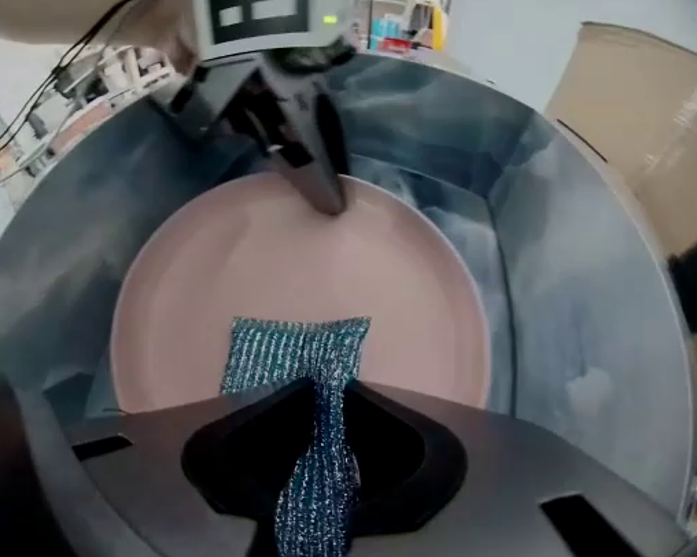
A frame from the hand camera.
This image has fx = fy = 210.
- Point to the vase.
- no vase visible
